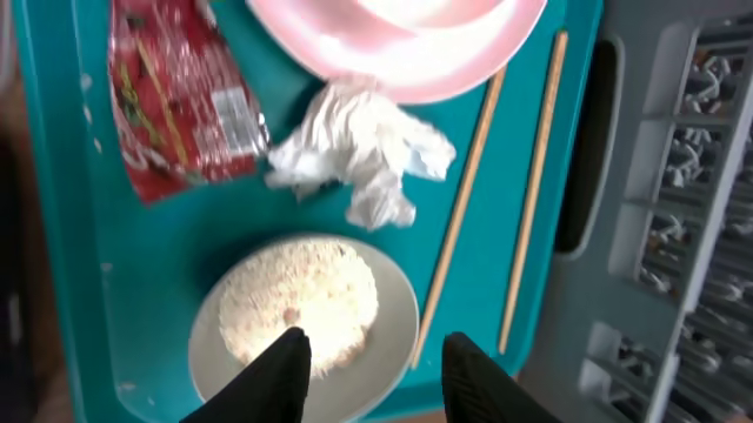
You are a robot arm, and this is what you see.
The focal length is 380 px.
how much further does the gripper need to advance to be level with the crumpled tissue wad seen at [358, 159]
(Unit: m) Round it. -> About 0.09m.
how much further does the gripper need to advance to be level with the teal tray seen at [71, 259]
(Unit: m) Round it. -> About 0.08m.
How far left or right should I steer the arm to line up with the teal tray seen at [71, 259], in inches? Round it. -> 6in left.
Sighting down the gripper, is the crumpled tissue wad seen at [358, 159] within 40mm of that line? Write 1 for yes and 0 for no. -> 1
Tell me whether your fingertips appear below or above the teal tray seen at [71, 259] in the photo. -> Below.
